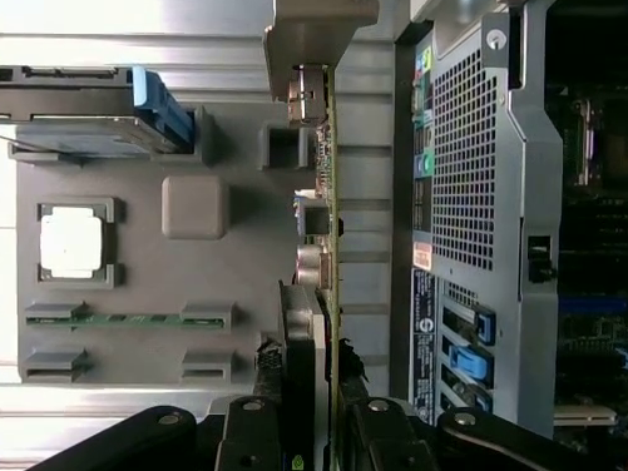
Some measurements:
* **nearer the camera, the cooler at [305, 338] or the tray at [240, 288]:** cooler
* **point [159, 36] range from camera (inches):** 14
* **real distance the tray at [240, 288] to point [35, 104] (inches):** 8
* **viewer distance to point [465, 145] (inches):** 11
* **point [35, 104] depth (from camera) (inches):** 8
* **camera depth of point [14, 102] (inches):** 8
